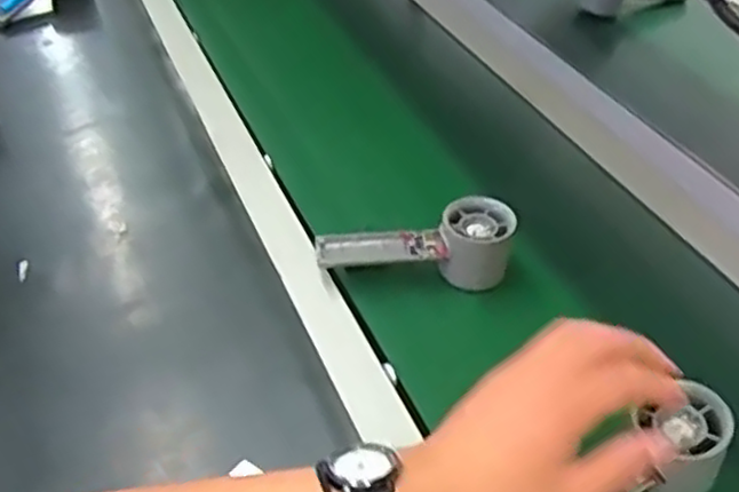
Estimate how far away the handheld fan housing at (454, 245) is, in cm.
65.2
